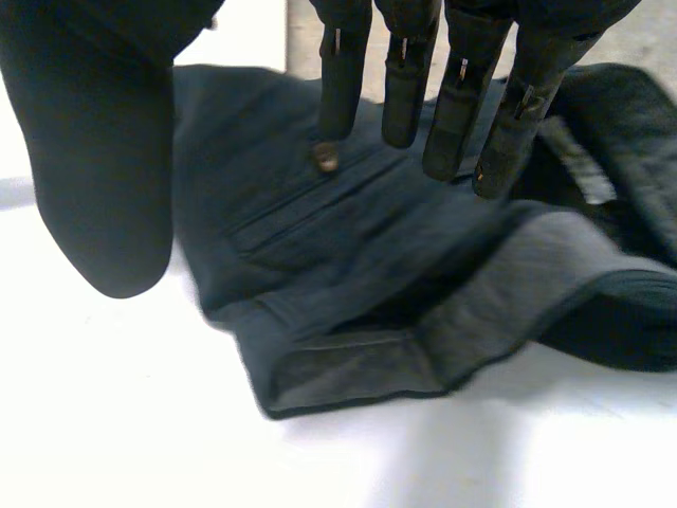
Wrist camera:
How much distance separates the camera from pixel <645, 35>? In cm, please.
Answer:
54.9 centimeters
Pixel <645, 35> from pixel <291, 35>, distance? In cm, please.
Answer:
65.7 centimeters
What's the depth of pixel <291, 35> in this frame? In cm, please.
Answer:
91.8 centimeters
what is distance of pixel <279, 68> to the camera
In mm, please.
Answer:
936 millimeters
